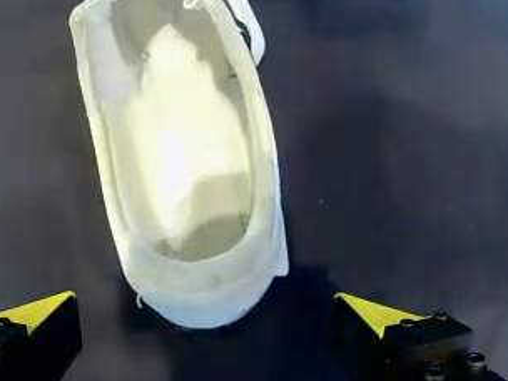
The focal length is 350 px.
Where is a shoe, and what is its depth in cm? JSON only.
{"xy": [174, 102], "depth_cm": 21.6}
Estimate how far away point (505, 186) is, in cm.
20.3
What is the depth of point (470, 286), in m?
0.188
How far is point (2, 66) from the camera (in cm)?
26.7
